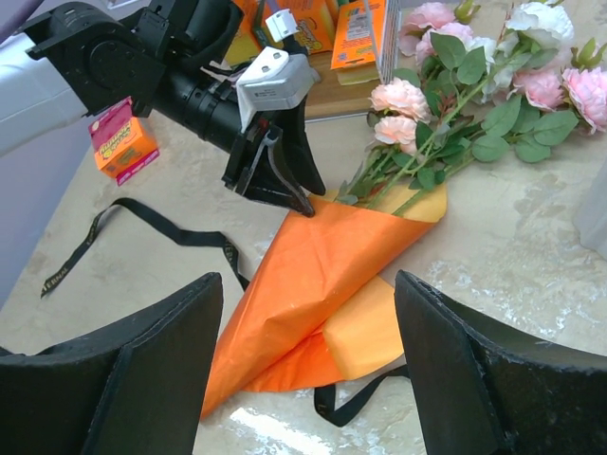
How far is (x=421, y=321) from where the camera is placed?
0.365ft

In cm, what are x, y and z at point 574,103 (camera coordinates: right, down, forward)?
(27.8, -13.7, 38.9)

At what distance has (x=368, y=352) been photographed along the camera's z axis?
382 millimetres

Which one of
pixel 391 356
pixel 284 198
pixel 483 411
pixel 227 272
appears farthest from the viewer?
pixel 227 272

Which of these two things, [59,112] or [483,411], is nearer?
[483,411]

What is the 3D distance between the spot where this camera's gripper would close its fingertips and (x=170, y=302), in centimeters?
5.9

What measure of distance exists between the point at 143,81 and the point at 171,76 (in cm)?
2.6

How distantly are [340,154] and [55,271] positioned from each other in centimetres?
54.6

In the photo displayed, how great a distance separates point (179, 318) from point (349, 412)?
341 millimetres

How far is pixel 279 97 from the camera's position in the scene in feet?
0.947

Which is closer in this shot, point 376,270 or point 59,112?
point 59,112

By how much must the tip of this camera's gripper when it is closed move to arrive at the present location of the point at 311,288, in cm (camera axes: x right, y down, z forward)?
(0.2, 4.1, 24.9)

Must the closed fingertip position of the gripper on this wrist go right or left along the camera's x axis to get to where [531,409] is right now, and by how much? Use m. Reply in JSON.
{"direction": "right", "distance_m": 0.036}

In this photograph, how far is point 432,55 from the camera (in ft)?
1.544

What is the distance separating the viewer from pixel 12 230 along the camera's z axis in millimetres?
690

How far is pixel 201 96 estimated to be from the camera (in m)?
0.333

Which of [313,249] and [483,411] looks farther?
[313,249]

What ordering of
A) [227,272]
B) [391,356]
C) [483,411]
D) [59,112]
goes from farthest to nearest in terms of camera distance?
[227,272] → [391,356] → [59,112] → [483,411]

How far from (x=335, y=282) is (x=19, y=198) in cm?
65.8

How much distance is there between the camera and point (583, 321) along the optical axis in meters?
0.350

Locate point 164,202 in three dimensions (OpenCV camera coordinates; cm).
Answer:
(-24.5, -5.2, 62.3)

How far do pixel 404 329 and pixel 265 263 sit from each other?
1.018ft

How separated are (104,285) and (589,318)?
2.128 ft

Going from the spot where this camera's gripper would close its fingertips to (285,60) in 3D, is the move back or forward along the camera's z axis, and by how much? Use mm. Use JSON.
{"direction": "forward", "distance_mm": 131}

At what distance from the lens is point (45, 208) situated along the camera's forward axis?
2.407 ft

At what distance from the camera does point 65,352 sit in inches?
2.68

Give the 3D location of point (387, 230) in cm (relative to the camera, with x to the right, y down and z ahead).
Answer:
(7.8, -0.3, 38.2)
